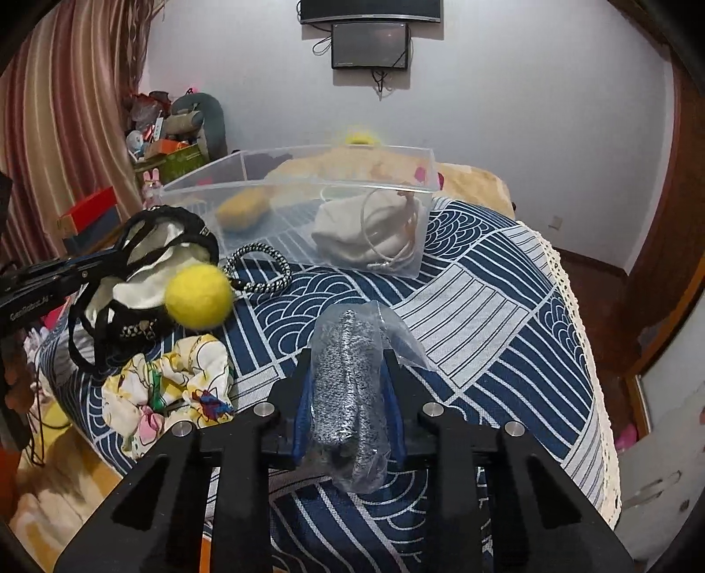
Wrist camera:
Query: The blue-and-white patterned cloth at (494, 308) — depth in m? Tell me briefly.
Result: Somewhere near 0.160 meters.
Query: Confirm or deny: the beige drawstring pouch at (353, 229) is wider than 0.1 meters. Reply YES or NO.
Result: NO
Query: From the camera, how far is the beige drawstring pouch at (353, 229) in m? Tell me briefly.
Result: Estimated at 0.187 meters.
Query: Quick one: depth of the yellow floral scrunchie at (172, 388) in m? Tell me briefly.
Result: 0.121 meters.
